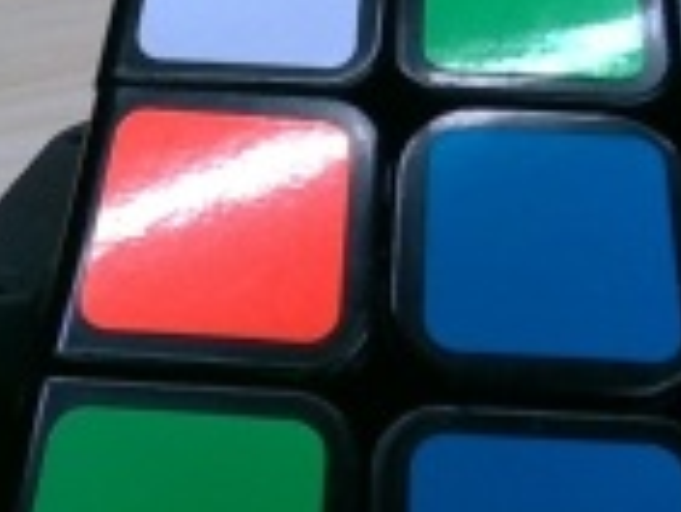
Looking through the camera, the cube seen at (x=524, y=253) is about 7 cm away.
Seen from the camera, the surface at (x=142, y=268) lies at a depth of 7 cm.
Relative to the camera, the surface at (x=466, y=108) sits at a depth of 8 cm.
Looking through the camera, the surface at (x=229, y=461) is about 7 cm away.
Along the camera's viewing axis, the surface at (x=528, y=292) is 7 cm out.
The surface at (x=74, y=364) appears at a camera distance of 7 cm.
